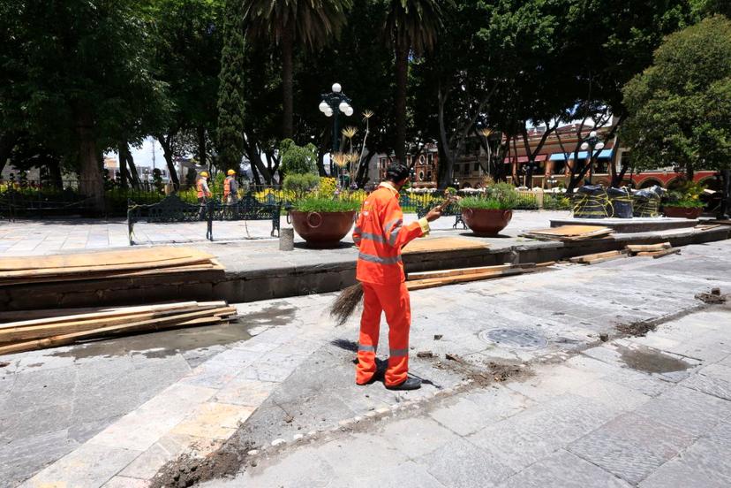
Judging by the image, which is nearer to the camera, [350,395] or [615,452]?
[615,452]

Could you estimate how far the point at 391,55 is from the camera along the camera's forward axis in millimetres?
31641

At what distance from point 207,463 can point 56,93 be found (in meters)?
16.6

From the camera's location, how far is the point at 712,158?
63.5 ft

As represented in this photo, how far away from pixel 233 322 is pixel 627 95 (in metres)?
24.3

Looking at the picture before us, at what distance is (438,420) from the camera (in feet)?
10.0

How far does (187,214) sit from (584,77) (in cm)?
2871

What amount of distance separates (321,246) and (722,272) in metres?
8.07

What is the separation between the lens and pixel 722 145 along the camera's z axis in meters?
18.7

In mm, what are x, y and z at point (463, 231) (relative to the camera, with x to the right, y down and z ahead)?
(2895, -380, 12914)

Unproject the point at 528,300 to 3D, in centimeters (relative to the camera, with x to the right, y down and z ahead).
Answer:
(243, 84, 649)

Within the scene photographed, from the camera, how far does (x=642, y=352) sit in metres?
4.35

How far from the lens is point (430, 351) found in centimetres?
430

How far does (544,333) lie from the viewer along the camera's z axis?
4.93m

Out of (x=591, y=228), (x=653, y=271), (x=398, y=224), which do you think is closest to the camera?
(x=398, y=224)

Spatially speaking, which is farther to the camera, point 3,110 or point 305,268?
point 3,110

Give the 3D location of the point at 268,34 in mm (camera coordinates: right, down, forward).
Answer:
(-5402, -11666, 24312)

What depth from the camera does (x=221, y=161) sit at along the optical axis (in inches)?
995

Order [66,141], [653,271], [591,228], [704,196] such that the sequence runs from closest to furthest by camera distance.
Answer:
[653,271]
[591,228]
[66,141]
[704,196]

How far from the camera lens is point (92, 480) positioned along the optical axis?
2.33 m

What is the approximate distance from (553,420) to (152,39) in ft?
69.2

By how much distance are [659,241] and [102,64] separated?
19405 mm

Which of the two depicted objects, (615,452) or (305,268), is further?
(305,268)
